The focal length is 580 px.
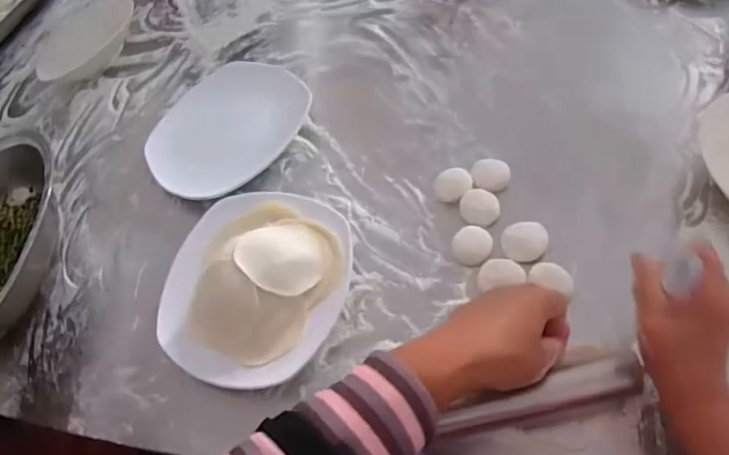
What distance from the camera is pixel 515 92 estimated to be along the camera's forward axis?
0.578 metres

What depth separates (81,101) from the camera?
2.516ft

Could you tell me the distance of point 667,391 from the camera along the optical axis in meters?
0.319

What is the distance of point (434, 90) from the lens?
0.601 metres

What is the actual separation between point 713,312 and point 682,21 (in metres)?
0.476

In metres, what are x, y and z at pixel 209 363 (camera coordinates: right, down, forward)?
(-0.134, 0.106, 0.465)

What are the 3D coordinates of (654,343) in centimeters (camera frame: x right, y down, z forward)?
(17.9, 7.1, 32.1)

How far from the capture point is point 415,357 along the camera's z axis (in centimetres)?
31.2

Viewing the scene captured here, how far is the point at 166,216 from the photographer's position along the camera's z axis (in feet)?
1.960

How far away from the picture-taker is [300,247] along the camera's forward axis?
492 millimetres

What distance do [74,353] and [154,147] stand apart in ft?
0.767

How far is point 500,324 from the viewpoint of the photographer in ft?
1.093

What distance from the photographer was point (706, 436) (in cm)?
30.0

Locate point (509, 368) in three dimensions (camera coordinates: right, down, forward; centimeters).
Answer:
(8.5, 8.4, 32.8)
